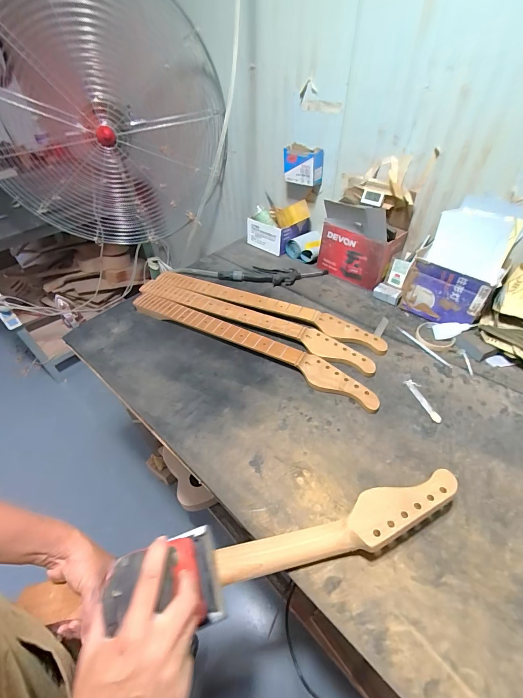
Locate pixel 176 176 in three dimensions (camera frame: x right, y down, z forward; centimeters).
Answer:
(-30.0, -60.6, 108.8)

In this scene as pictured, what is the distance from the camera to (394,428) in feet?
1.908

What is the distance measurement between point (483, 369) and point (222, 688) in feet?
3.731

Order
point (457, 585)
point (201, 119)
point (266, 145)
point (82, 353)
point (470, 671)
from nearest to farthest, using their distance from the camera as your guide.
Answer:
1. point (470, 671)
2. point (457, 585)
3. point (82, 353)
4. point (201, 119)
5. point (266, 145)

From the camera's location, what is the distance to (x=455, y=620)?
39.0 cm

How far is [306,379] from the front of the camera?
65.1 centimetres

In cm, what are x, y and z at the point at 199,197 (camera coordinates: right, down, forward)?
(-25.0, -61.0, 124.5)

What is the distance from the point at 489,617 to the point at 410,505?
148 mm

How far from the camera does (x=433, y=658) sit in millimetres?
366

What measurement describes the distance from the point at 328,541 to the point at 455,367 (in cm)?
47.5

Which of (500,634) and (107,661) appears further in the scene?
(500,634)

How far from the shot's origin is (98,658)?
0.268m

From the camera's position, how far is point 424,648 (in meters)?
0.372

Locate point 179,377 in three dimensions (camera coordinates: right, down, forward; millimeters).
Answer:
(-177, 61, 668)

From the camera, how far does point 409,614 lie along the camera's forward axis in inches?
15.49

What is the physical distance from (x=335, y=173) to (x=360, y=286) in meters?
0.340

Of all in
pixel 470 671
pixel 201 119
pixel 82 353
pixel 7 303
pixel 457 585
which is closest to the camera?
pixel 470 671

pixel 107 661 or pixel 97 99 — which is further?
pixel 97 99

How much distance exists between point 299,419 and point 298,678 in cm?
90.0

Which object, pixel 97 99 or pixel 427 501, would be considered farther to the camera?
pixel 97 99

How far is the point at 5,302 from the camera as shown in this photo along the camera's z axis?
1266 mm

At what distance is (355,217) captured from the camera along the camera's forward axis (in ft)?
2.585

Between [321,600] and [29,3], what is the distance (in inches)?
48.90
